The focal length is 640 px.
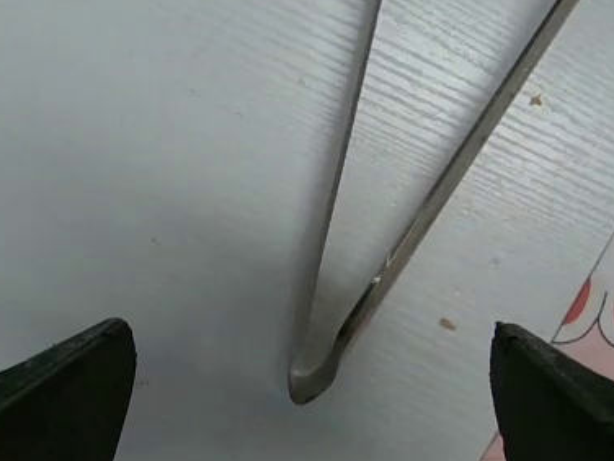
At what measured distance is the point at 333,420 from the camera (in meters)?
0.251

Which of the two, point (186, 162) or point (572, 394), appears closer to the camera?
point (572, 394)

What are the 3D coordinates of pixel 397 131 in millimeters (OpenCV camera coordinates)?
(34, -37, 239)

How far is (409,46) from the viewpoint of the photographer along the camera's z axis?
0.236 m

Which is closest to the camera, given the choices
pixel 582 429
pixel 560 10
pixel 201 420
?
pixel 582 429

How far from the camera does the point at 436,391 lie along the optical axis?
24.7 cm

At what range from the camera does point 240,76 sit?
0.240 meters

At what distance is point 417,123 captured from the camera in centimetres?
23.9

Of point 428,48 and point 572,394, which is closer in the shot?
point 572,394

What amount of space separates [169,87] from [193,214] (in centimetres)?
4.8

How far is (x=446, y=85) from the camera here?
237mm

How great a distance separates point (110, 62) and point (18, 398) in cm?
17.1

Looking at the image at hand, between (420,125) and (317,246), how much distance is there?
5.9 cm

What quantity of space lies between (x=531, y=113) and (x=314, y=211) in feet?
0.290

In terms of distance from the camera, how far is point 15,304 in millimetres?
252

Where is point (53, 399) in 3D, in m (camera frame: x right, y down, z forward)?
(-0.043, 0.029, 0.108)

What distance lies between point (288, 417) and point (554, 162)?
0.142 m

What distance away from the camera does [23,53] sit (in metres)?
0.242

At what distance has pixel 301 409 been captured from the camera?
25.1 cm

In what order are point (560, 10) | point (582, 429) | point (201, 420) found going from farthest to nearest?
1. point (201, 420)
2. point (560, 10)
3. point (582, 429)

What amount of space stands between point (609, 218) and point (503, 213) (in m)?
0.040

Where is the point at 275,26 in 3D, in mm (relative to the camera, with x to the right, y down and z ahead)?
(-11, -74, 237)
